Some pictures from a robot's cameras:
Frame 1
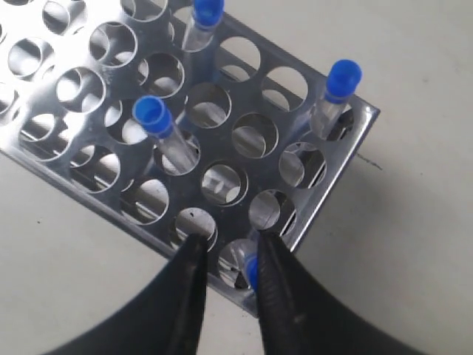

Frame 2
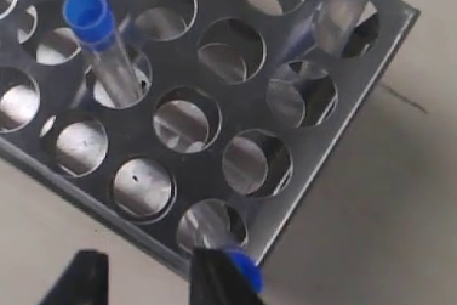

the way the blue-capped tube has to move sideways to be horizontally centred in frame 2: right.
